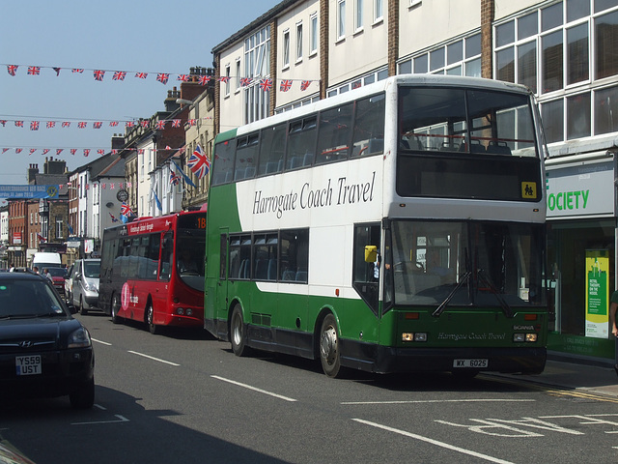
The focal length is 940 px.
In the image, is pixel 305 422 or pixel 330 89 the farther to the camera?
pixel 330 89

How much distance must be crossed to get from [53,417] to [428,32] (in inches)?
694

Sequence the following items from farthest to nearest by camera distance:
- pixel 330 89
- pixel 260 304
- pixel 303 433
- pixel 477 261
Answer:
pixel 330 89 > pixel 260 304 > pixel 477 261 > pixel 303 433

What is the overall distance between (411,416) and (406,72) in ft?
56.8

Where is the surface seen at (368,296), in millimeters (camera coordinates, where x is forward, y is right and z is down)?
(13539, 852, 922)

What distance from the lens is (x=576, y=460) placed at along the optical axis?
7.95 m

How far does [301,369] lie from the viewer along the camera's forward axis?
16.2 metres

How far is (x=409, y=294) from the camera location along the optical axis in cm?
1299

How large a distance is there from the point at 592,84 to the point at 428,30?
7895mm

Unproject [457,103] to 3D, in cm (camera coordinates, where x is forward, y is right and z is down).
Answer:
(1355, 213, -184)

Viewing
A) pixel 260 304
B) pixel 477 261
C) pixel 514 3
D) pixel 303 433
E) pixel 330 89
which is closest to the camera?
pixel 303 433

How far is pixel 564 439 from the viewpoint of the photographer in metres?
9.02

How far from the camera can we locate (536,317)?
13453 millimetres

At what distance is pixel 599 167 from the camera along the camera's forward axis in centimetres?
1739

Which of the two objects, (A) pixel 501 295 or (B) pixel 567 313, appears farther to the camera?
(B) pixel 567 313

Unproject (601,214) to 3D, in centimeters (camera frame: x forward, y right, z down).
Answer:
(1727, 535, -33)

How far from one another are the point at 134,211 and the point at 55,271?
23.1 m

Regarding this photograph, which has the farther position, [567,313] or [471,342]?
[567,313]

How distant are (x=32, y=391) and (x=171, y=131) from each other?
58627 millimetres

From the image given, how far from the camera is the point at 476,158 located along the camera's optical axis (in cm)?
1339

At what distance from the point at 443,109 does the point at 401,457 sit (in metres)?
6.72

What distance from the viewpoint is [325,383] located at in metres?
13.9

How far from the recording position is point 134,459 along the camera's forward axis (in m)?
7.94
